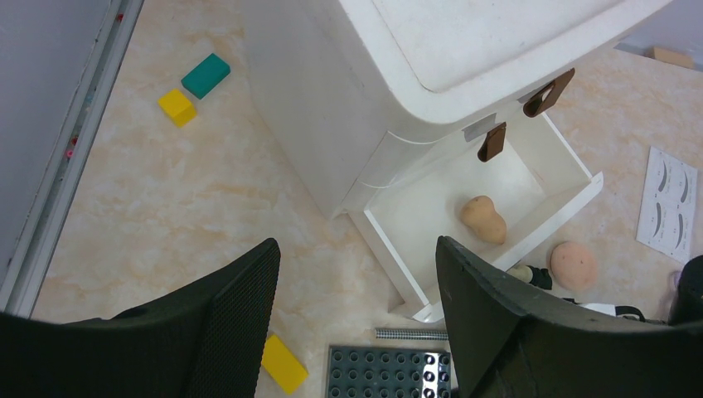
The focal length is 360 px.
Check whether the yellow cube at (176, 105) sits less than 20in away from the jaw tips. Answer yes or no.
yes
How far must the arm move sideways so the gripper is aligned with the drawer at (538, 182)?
Should be 22.8cm right.
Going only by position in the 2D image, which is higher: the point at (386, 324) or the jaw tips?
In the 2D image, the jaw tips appear higher than the point at (386, 324).
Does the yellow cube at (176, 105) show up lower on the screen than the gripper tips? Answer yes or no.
No.
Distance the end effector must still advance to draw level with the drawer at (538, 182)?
22.5cm forward.
